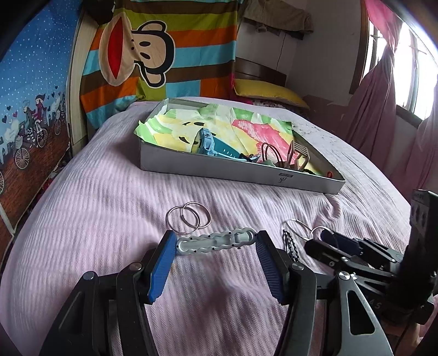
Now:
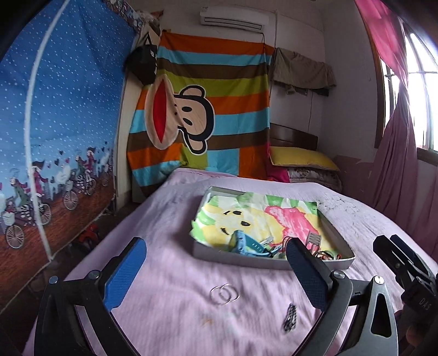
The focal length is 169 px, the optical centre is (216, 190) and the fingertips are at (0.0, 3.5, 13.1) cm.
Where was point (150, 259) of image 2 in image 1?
[80, 176]
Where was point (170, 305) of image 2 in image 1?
[105, 244]
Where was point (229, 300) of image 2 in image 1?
[197, 226]
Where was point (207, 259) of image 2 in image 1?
[160, 171]
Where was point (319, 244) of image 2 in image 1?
[307, 155]
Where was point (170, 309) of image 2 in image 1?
[105, 251]
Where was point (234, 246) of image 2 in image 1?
[197, 147]
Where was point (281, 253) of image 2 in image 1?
[261, 162]
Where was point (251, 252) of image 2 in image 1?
[223, 155]
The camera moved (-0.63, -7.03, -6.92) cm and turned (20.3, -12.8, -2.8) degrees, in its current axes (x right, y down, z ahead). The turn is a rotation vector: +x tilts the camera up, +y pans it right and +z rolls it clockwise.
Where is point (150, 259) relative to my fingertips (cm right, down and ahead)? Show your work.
In image 1: (80, 176)
Lens distortion: too large to triangulate
Depth ≈ 22.0 cm
Right of the camera ≈ -9.6 cm
Down from the camera ≈ 10.1 cm
Offset = (right, down, depth) - fingertips = (-9.6, 10.1, 22.0) - (0.0, 3.5, 13.1) = (-9.6, 6.6, 8.9) cm
Between the fingers? no
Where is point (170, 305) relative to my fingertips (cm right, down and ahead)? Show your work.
In image 1: (105, 244)
Lens distortion: too large to triangulate
Depth ≈ 16.3 cm
Right of the camera ≈ -5.5 cm
Down from the camera ≈ 13.8 cm
Offset = (right, down, depth) - fingertips = (-5.5, 13.8, 16.3) - (0.0, 3.5, 13.1) = (-5.5, 10.3, 3.2) cm
Between the fingers? no
